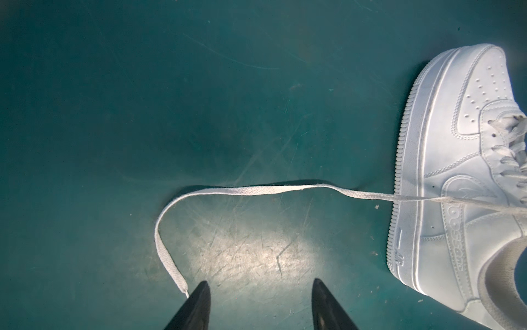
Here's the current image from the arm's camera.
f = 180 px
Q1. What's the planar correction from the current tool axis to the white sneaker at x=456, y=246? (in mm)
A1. It's 201 mm right and 49 mm down in the gripper's frame.

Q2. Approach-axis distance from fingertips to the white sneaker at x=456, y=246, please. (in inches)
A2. Around 2.9 in to go.

